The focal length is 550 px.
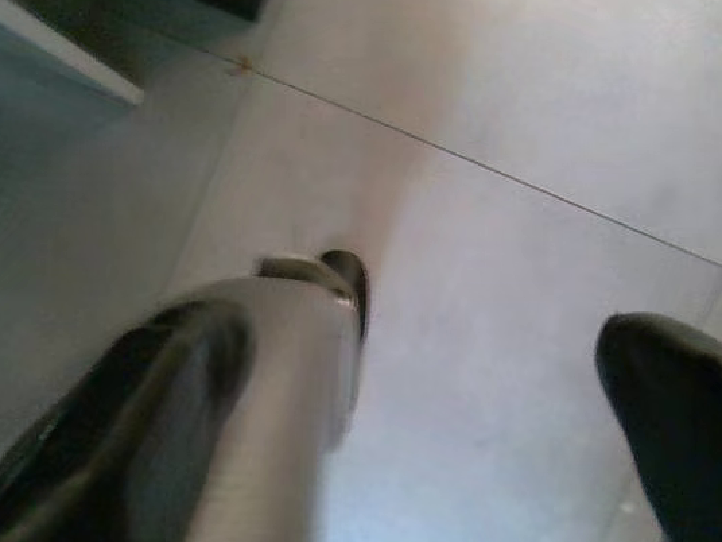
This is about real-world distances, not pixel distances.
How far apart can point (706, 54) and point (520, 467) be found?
503 millimetres

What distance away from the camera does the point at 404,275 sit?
0.62m

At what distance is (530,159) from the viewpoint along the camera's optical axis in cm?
60.3

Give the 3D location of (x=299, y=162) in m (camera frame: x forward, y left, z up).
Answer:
(0.622, 0.068, 0.122)

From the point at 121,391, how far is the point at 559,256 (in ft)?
1.97

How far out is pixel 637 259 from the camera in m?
0.60

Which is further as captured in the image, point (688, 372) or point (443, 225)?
point (443, 225)

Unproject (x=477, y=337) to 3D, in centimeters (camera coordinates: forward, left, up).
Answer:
(62.3, -13.4, -7.7)

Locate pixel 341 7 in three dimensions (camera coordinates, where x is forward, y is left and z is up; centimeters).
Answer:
(60.7, 2.1, 28.9)

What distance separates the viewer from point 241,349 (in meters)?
0.10

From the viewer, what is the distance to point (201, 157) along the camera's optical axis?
0.63m

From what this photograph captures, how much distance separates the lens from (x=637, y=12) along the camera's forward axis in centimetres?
58.6

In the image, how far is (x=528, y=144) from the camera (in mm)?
602

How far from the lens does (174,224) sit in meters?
0.64

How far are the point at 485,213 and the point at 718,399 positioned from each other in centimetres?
55.7

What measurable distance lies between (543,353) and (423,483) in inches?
8.20

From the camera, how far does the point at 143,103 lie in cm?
62.8

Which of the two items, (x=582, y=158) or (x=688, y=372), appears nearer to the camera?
(x=688, y=372)

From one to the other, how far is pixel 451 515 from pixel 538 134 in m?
0.45

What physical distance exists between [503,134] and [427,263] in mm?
165
